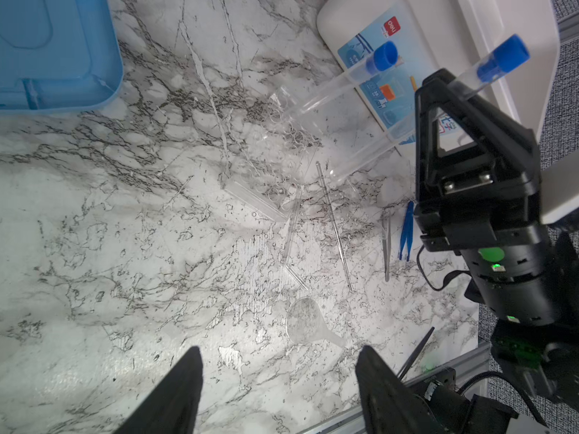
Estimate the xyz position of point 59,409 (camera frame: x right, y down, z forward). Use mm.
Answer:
(-199, 155, 195)

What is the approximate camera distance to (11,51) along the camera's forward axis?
181 mm

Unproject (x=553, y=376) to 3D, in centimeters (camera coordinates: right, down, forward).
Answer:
(22.1, 12.6, 21.1)

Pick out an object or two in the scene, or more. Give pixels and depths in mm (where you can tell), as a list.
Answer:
- marble table (33,244): 189 mm
- blue lid (15,56): 182 mm
- blue-capped tube (503,56): 143 mm
- clear rack (278,157)
- white box (341,22): 322 mm
- clear funnel (308,323)

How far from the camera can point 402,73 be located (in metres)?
0.33

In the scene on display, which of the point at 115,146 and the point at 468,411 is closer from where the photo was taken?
the point at 115,146

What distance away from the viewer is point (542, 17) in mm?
381

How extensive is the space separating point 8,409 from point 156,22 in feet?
1.13

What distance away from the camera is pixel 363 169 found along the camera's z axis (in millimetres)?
409

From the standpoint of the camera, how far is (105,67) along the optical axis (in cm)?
21.3

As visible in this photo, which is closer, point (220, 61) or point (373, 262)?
point (220, 61)

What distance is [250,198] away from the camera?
0.972 ft

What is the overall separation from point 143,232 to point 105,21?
179mm

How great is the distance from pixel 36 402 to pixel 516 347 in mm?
413

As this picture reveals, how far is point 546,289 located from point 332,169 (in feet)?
0.82

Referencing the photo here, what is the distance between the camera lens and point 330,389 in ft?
1.20

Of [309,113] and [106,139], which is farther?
[309,113]

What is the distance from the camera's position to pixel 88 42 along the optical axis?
207 millimetres
